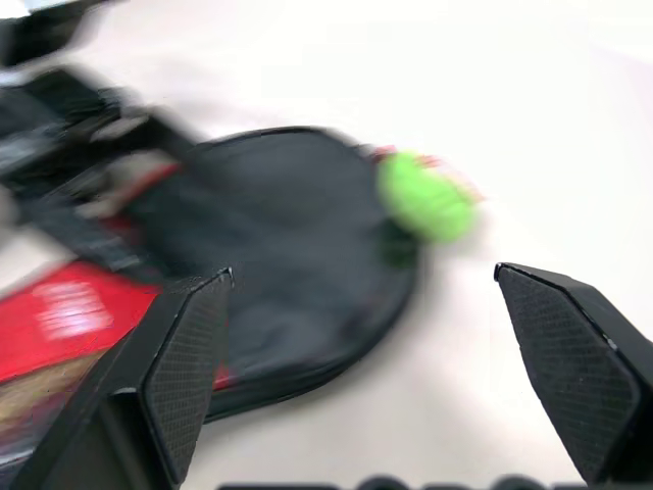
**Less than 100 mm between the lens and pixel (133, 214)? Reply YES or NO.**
NO

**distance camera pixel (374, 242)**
226 mm

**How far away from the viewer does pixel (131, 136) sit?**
234 mm

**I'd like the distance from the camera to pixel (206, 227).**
230 mm

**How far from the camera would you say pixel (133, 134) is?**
237 mm

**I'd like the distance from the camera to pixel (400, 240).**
227 mm

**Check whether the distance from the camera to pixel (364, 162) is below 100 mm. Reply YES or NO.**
NO

